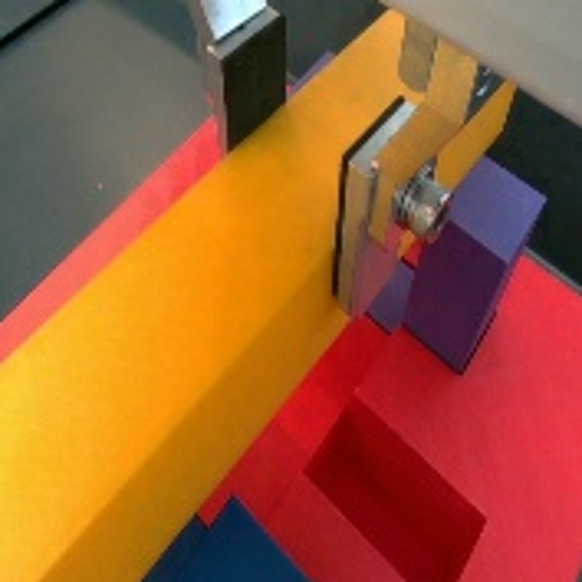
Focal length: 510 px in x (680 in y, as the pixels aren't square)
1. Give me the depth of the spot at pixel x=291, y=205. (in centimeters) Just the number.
13.1
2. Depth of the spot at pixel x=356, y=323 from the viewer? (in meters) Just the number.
0.238
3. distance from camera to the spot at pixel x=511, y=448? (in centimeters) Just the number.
20.0
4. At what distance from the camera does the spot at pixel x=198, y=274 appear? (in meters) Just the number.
0.119
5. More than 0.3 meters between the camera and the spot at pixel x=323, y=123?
Nope
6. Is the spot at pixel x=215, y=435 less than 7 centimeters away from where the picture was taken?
Nope
